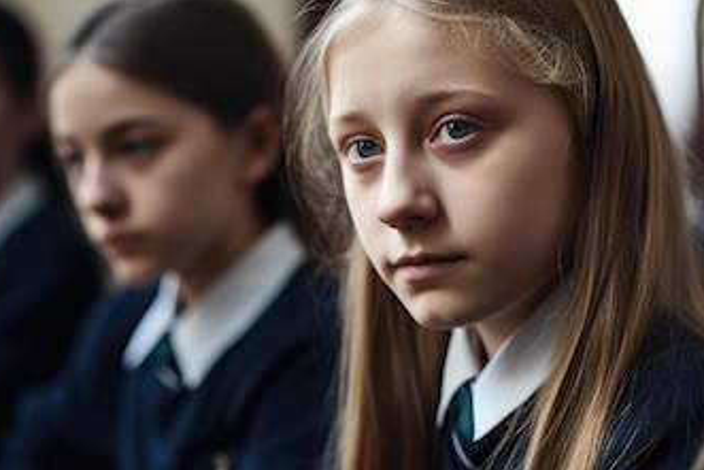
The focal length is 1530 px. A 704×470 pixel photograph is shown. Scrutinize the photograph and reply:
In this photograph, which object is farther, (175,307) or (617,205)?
(175,307)

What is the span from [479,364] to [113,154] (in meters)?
0.52

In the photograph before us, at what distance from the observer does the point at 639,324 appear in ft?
3.47

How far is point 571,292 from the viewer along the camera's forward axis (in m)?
1.07

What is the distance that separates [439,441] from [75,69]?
59cm

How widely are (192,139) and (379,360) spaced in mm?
404

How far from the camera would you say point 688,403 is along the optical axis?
3.34 ft

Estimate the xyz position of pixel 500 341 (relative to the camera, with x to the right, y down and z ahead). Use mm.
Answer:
(110, 78, 1125)

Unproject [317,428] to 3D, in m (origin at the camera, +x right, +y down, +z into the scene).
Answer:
(-0.03, 0.17, 1.38)

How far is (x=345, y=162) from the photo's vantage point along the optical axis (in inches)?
42.3

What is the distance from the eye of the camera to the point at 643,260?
42.0 inches

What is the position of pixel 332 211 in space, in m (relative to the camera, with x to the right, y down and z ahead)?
(-0.02, -0.02, 1.28)

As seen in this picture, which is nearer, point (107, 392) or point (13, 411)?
point (107, 392)

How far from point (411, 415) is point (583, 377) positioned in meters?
0.20

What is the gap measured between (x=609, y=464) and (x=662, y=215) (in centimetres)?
19

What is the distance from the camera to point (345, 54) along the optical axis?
107 centimetres

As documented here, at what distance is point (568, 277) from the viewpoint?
1.08 m

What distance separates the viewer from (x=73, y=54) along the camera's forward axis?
158 cm

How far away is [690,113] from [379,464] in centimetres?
194

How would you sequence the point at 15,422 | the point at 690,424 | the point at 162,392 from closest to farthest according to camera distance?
the point at 690,424
the point at 162,392
the point at 15,422

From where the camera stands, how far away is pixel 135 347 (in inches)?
65.9

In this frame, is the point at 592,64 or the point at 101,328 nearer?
the point at 592,64

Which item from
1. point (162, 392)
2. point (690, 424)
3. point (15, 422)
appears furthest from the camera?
point (15, 422)
